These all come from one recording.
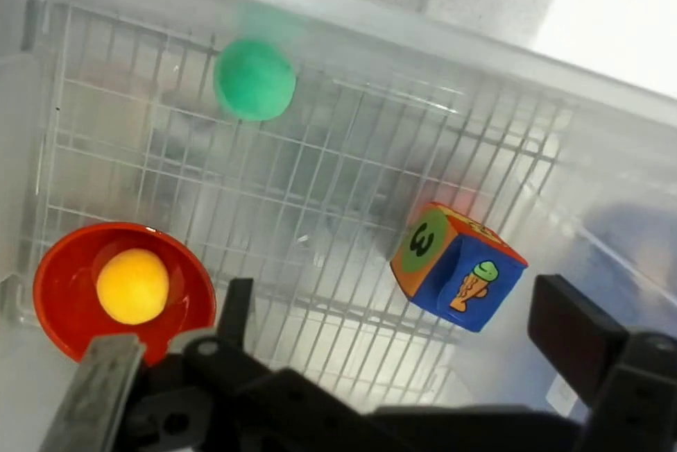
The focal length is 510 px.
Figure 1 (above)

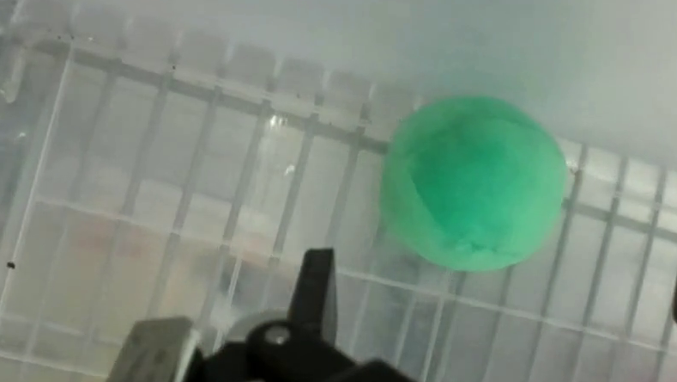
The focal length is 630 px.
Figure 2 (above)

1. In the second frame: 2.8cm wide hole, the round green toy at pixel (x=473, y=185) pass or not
nope
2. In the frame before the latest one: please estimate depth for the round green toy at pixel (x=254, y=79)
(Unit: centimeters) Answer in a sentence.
Its depth is about 37.8cm.
